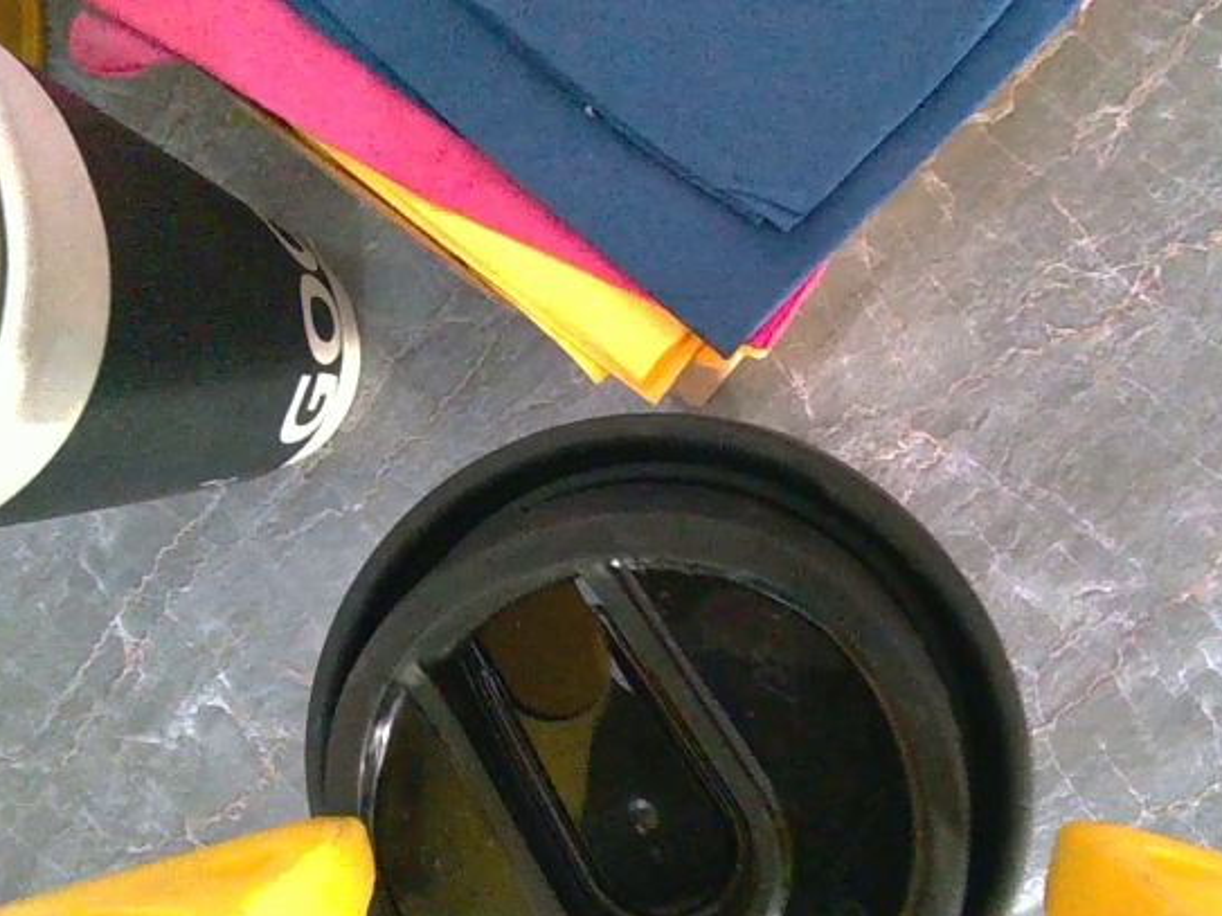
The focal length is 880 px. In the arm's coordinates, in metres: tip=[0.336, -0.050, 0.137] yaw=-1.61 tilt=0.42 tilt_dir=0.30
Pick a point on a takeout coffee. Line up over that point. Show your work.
Takeout coffee: pixel (667, 766)
Going straight down, the gripper lands at: (715, 856)
Gap right in the image ~ -0.005 m
Gap up in the image ~ 0.010 m
Image right, in the arm's axes = (cos(yaw), sin(yaw)) = (cos(-1.61), sin(-1.61)) = (-0.039, -0.999)
Image up, in the arm's axes = (-sin(yaw), cos(yaw)) = (0.999, -0.039)
Move = gap right * image right + gap up * image up = -0.005 * (-0.039, -0.999) + 0.010 * (0.999, -0.039) = (0.010, 0.005) m
Target = tip + move = (0.336, -0.050) + (0.010, 0.005) = (0.346, -0.045) m
Length of the move = sqrt(0.010**2 + 0.005**2) = 0.011 m
Lined up already (within 0.02 m)? 0.011 < 0.02, so yes
